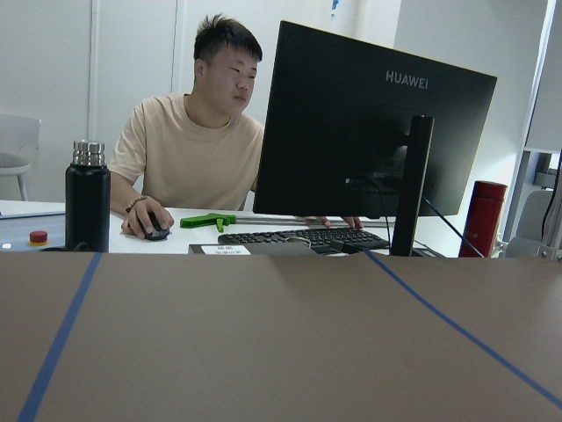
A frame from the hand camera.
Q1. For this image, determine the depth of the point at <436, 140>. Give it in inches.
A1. Roughly 33.1 in

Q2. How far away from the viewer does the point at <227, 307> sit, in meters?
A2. Roughly 0.432 m

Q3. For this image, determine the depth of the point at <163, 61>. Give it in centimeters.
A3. Roughly 211.6 cm

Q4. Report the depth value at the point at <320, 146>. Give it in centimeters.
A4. Roughly 72.2 cm

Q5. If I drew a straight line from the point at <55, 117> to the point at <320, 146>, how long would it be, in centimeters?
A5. Roughly 179.5 cm

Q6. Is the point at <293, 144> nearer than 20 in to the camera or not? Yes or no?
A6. No

